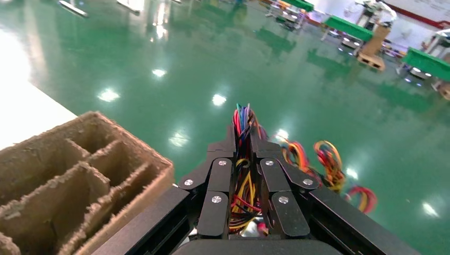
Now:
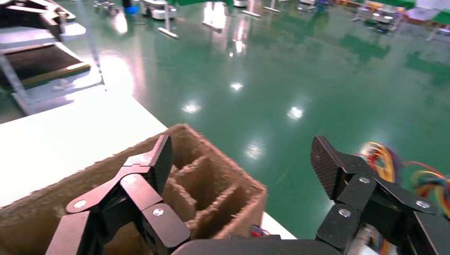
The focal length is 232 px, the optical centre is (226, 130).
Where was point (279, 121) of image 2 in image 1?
[202, 108]
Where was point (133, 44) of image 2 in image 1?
[25, 17]
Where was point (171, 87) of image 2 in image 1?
[82, 72]
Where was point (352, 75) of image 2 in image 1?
[265, 66]
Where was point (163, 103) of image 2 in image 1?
[73, 90]
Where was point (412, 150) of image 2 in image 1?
[308, 130]
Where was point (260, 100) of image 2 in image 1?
[182, 87]
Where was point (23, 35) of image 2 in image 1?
out of view
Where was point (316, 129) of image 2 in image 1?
hidden
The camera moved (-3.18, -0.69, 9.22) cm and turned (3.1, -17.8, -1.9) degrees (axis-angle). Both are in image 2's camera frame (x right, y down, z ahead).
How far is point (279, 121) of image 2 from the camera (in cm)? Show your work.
In image 1: (202, 108)
Lens distortion: small
Without the rotation = (202, 108) rotated by (-3.1, 17.8, 1.9) degrees = (275, 121)
Parallax in x = 275 - 279 = -4 px, too small to triangulate
Depth by eye ~ 214.8 cm
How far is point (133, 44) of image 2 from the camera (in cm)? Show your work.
In image 1: (25, 17)
Lens distortion: small
Without the rotation = (25, 17) rotated by (-3.1, 17.8, 1.9) degrees = (132, 46)
Parallax in y = 46 - 44 = 2 px, too small to triangulate
Depth by eye ~ 325.0 cm
